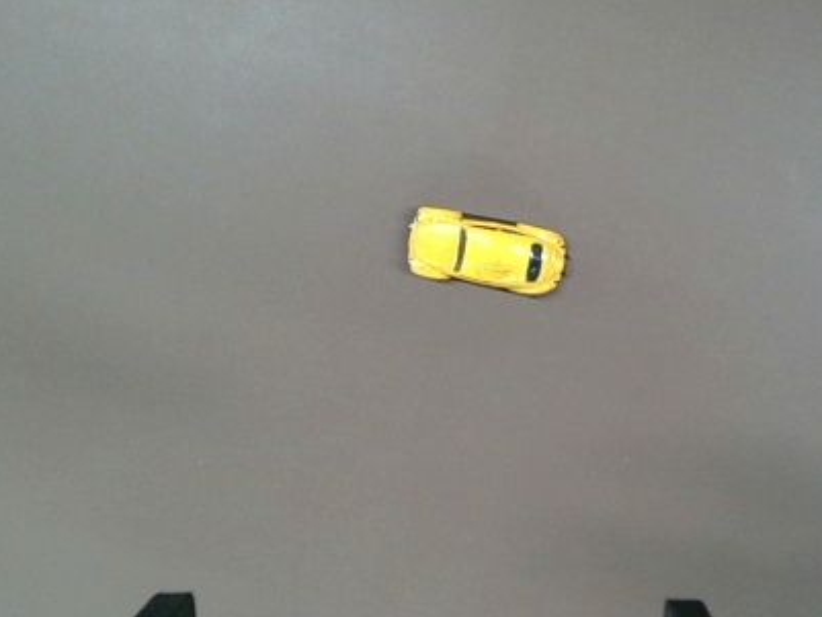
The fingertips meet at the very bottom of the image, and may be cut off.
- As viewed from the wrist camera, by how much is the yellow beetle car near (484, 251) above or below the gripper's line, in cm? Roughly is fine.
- up 7 cm
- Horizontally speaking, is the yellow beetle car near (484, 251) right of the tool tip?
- yep
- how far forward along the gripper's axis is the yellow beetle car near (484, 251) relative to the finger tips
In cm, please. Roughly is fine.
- 37 cm
